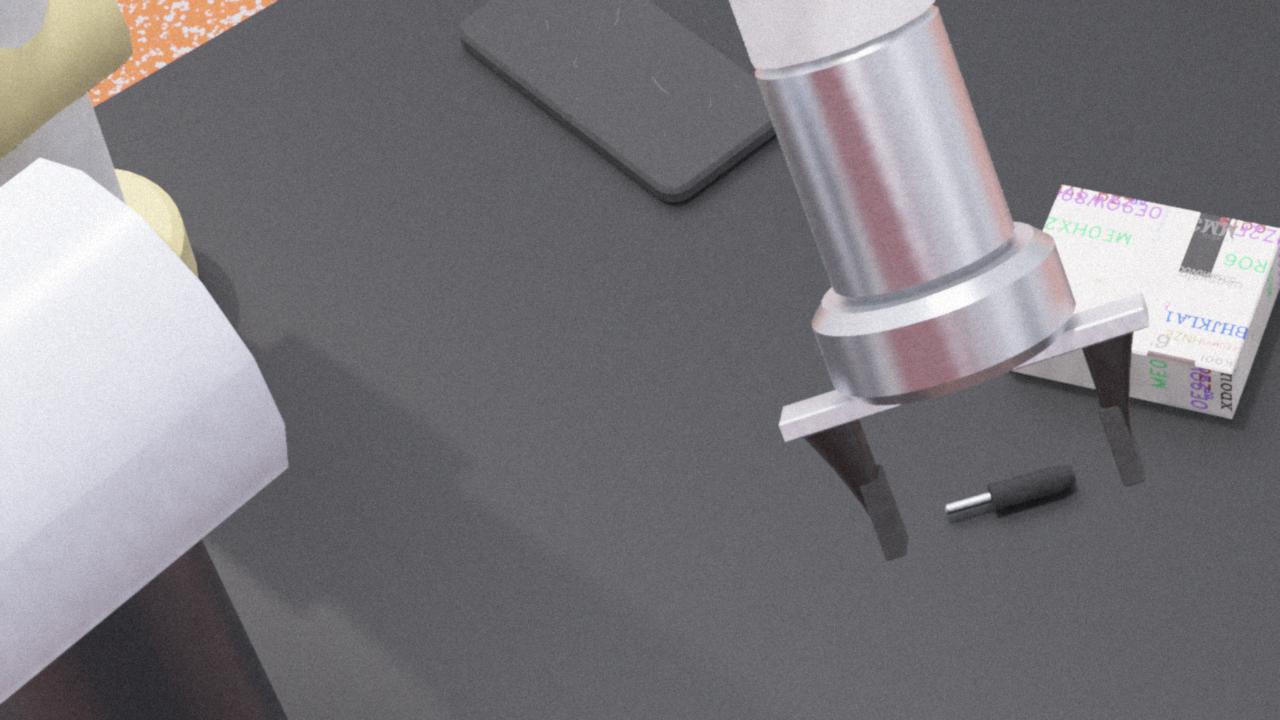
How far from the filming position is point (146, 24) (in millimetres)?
2920

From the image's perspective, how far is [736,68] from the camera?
5.232ft

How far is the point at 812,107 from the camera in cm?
102.0

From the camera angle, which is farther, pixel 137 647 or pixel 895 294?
pixel 895 294

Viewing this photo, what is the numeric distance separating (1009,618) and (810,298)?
0.176m

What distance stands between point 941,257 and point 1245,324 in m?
0.447

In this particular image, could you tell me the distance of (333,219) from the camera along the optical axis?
1581 mm

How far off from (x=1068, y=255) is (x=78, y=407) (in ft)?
2.099

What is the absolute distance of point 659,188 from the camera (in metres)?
1.559

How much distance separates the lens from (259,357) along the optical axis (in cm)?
153.9

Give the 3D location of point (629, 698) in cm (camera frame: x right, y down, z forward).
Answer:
(-0.4, 12.5, 141.1)

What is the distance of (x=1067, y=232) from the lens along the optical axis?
58.59 inches

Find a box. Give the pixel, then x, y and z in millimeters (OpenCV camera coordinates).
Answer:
[1183,287], at (208, -28, 1464)

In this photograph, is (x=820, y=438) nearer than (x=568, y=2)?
Yes

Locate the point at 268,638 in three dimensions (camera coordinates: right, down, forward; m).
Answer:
(-0.141, 0.105, 1.449)

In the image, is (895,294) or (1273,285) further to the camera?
(1273,285)

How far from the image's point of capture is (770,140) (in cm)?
157.8

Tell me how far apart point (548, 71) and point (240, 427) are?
679 millimetres
